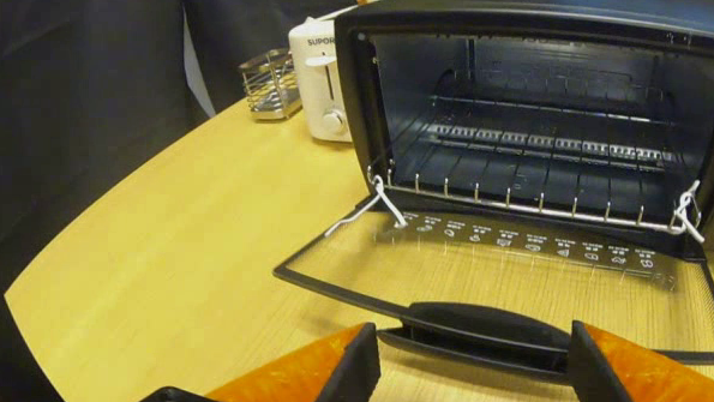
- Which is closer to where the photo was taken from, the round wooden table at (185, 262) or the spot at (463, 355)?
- The spot at (463, 355).
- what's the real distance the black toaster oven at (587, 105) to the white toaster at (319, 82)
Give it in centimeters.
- 29.2 centimetres.
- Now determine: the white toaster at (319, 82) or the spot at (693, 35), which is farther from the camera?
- The white toaster at (319, 82).
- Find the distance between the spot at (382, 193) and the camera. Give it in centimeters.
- 29.5 centimetres.
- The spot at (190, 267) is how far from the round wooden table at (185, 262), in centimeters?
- 1.2 centimetres.
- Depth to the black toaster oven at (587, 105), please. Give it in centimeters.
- 35.6 centimetres.
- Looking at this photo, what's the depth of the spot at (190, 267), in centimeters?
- 35.7 centimetres.
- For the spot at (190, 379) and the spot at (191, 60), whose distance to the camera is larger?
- The spot at (191, 60).
